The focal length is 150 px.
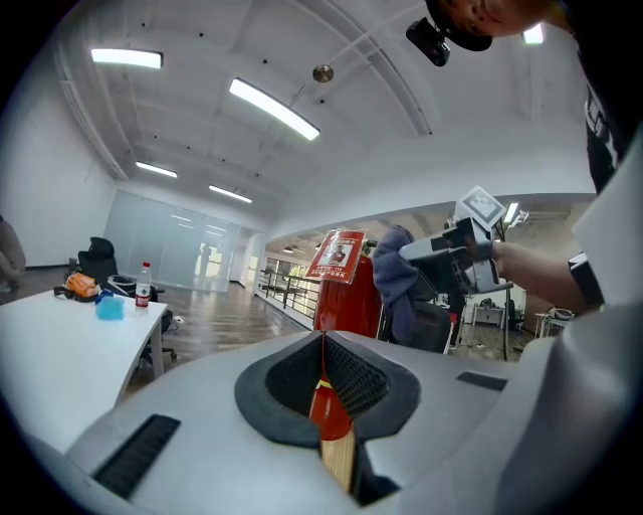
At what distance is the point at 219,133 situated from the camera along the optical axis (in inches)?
99.14

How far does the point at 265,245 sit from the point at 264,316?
2811 millimetres

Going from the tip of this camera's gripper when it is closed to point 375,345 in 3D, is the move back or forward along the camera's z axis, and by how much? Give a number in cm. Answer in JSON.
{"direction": "back", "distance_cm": 2.8}

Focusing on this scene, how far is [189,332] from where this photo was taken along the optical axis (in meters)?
1.598

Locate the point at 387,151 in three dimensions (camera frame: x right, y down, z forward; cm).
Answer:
(117.6, -191.7, 231.0)

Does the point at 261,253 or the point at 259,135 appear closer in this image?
the point at 259,135

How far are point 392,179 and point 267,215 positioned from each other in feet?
14.744

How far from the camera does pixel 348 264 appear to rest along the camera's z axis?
0.281 meters

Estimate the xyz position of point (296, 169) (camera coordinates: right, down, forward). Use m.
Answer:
(-0.687, -2.348, 3.722)

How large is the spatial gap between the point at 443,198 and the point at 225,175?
545.9 centimetres

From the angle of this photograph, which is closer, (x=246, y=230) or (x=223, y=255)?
(x=223, y=255)

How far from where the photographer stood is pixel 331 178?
10.943ft

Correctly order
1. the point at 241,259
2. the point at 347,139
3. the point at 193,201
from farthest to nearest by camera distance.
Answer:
the point at 241,259, the point at 193,201, the point at 347,139

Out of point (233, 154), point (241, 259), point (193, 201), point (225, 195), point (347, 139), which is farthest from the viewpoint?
point (241, 259)

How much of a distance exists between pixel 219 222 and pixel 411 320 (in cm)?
567.5

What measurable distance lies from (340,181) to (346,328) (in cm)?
336.3

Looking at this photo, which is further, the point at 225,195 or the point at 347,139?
the point at 225,195

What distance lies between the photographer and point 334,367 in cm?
9.2

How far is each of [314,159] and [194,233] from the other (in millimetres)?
4232

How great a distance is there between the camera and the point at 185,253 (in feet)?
12.290

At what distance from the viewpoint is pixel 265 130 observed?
2548 mm

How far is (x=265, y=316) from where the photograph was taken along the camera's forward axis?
3159mm

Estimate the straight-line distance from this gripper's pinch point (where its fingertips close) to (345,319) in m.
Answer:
0.170

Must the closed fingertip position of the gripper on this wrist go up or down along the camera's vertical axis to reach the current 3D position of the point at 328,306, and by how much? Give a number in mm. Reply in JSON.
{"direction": "down", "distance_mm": 42}

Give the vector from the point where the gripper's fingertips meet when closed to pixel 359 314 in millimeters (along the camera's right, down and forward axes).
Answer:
(59, 52, 155)

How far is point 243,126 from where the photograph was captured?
241.0 cm

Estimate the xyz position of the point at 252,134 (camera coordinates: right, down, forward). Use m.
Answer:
(-1.541, -2.711, 2.641)
